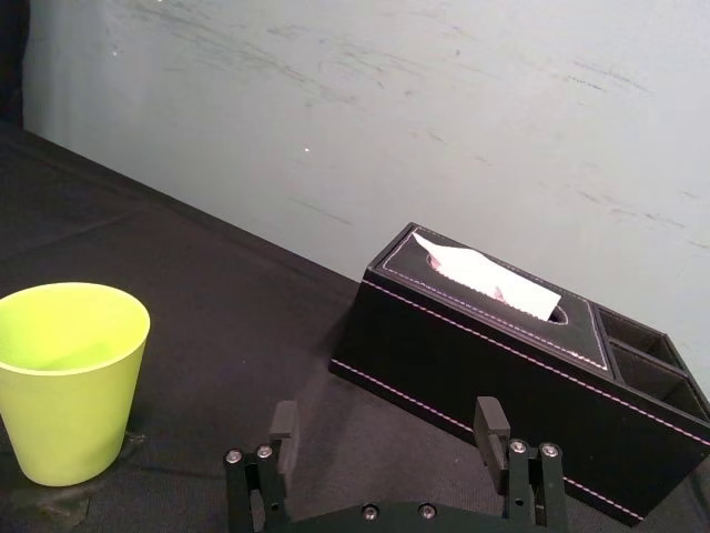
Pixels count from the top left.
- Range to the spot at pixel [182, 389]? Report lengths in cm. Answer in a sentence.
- In this image, the depth of the spot at pixel [182, 389] is roughly 28.1 cm.
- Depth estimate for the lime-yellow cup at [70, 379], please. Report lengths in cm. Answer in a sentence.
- The lime-yellow cup at [70, 379] has a depth from the camera of 16.7 cm.
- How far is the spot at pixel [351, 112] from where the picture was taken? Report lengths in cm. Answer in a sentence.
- The z-distance from the camera to the spot at pixel [351, 112] is 67.0 cm.
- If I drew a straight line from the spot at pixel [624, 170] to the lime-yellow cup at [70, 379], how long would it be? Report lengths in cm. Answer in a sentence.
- Going straight from the spot at pixel [624, 170] to the lime-yellow cup at [70, 379] covers 64.1 cm.
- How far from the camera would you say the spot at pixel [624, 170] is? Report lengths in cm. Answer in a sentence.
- The photo places the spot at pixel [624, 170] at a depth of 57.5 cm.
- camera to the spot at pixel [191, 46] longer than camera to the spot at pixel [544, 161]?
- yes
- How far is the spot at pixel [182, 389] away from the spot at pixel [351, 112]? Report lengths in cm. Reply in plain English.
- Straight-line distance, the spot at pixel [182, 389] to the spot at pixel [351, 112]: 51.5 cm.
